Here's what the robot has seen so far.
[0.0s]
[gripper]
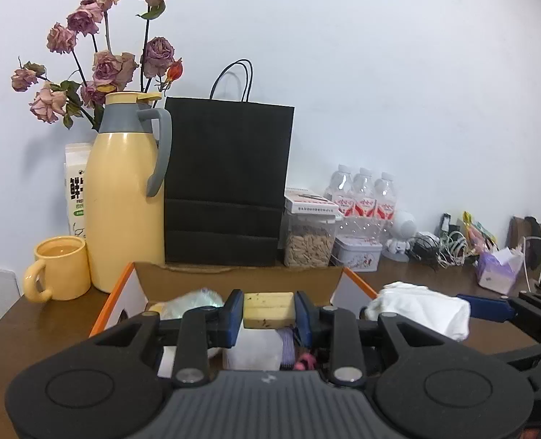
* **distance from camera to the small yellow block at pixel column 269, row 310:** 5.0 inches
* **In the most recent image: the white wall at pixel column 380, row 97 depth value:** 24.9 inches
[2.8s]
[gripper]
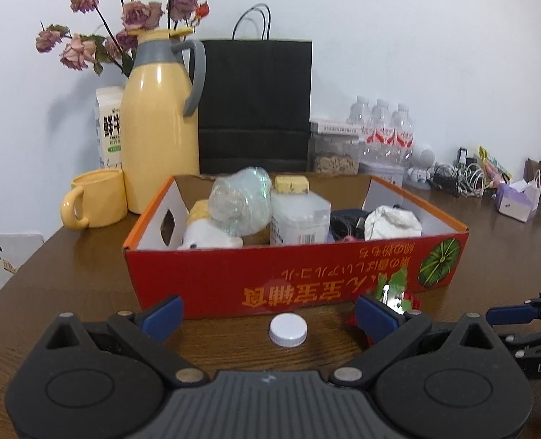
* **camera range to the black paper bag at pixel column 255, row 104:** 20.6 inches
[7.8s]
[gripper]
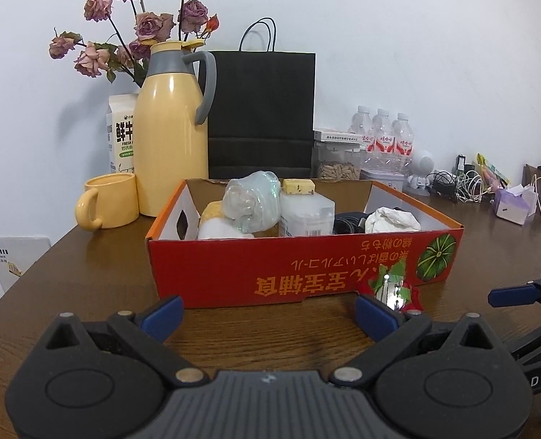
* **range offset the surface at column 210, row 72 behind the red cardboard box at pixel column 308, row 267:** 5.9 inches
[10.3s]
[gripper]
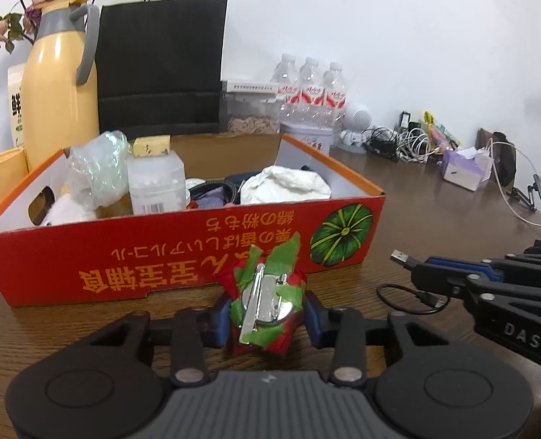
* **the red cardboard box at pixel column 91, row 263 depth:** 5.8 inches
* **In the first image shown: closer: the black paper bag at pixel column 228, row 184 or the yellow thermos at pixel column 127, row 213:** The yellow thermos
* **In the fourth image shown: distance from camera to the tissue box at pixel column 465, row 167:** 21.2 inches
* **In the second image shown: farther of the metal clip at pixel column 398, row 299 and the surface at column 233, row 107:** The surface at column 233, row 107
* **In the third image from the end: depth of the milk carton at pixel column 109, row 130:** 17.1 inches
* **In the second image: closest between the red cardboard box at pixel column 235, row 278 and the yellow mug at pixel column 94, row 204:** The red cardboard box
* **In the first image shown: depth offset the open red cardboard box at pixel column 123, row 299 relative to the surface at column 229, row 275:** -4.0 inches
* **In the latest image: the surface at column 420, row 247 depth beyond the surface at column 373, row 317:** 3.8 inches
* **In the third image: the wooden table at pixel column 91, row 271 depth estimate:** 10.9 inches
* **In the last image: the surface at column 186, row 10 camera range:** 14.9 inches
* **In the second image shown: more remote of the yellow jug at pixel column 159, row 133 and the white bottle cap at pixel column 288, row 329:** The yellow jug
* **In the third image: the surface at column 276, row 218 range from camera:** 10.8 inches
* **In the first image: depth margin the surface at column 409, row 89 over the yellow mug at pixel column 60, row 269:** 12.8 inches
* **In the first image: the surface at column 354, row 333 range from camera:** 3.2 inches
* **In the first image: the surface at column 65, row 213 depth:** 22.4 inches
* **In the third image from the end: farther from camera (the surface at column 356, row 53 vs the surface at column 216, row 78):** The surface at column 356, row 53
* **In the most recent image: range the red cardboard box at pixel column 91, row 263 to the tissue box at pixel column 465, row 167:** 29.1 inches
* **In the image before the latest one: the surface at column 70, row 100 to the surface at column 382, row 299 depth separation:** 14.1 inches
